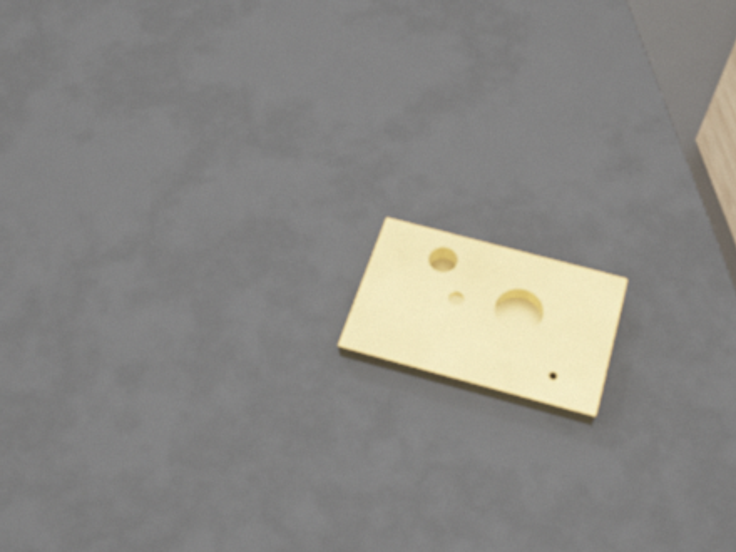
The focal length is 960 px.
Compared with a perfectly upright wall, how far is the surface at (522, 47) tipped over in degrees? 90
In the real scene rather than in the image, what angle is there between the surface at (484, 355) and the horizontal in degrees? 0
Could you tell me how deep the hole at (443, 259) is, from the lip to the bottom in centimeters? 1.4
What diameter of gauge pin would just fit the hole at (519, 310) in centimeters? 3.0
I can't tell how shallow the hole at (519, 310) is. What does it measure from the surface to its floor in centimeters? 1.1
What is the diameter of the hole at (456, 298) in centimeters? 1.0
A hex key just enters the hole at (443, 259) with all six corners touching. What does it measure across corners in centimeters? 1.9
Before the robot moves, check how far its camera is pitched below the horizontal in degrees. 60
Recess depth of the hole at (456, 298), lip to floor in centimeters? 0.4
